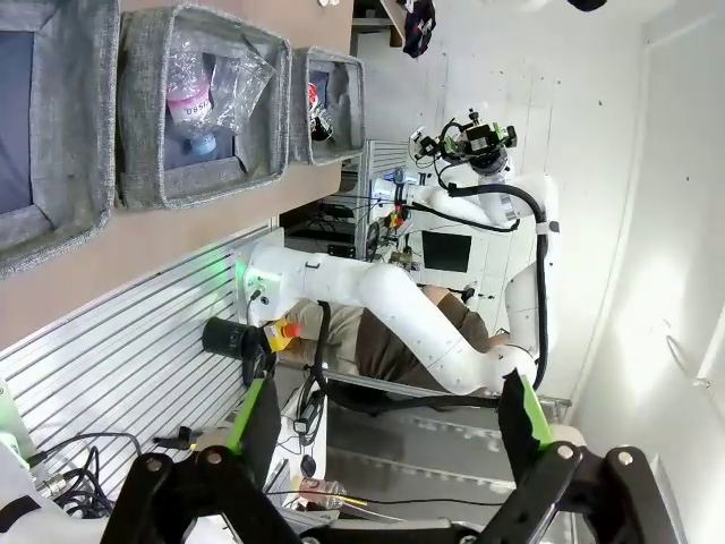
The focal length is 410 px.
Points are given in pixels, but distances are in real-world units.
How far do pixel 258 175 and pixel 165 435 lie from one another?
552 millimetres

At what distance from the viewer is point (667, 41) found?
2.10m

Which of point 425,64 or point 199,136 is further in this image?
point 425,64

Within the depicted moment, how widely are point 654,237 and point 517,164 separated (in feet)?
4.29

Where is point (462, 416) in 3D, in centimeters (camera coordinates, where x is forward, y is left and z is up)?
(401.2, -100.1, -143.0)

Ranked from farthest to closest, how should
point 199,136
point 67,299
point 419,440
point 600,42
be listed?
point 419,440
point 600,42
point 199,136
point 67,299

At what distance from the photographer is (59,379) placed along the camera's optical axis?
0.47 metres

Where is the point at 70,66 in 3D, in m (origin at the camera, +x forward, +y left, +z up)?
(0.264, 0.265, 0.190)

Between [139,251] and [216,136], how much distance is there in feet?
0.58

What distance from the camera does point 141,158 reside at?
357 millimetres

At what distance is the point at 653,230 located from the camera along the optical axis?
2.58 meters

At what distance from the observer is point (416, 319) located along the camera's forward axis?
2.869 feet

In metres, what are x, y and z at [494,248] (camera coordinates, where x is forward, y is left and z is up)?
(3.502, -1.133, 0.259)

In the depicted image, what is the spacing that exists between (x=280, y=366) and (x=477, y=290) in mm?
2742

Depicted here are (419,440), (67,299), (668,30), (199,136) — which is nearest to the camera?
(67,299)

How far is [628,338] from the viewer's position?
282.6 cm

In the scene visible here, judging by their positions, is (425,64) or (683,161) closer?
(683,161)

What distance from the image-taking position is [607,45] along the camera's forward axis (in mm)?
2640

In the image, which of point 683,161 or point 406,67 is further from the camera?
point 406,67

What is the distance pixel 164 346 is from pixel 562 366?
13.156ft

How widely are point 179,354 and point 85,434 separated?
276 millimetres

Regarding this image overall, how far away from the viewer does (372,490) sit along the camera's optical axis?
3.21m

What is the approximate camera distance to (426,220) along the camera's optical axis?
2828mm
